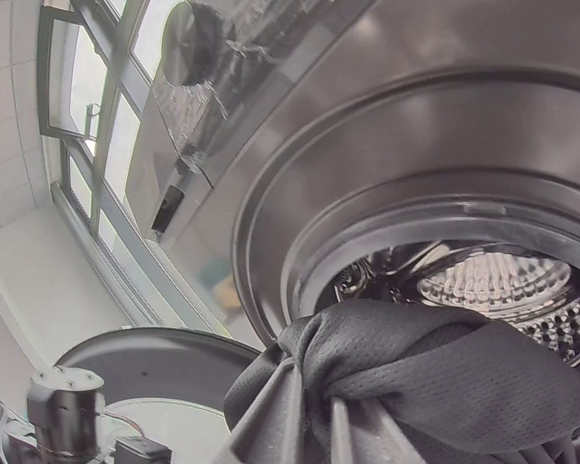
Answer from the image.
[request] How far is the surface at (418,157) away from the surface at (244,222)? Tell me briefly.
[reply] Best guess: 154 millimetres.
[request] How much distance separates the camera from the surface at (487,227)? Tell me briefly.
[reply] 126 millimetres.
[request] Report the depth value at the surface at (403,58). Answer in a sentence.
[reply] I'd say 106 millimetres.
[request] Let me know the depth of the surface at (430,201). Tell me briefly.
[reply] 144 millimetres or so.
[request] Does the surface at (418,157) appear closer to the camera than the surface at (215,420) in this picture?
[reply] Yes
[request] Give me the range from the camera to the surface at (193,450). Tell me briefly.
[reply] About 273 millimetres from the camera.
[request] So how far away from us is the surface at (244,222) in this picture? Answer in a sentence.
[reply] It's roughly 241 millimetres from the lens.
